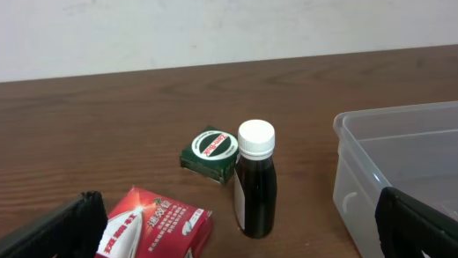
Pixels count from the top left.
[INFO] the red box @ <157, 225> offset from gripper (L/R): Left by 6.5 centimetres
[INFO] the red box @ <157, 225> vertical misalignment, end effector frame: Down by 13.0 centimetres
[INFO] distance camera to the red box @ <157, 225>: 24.4 centimetres
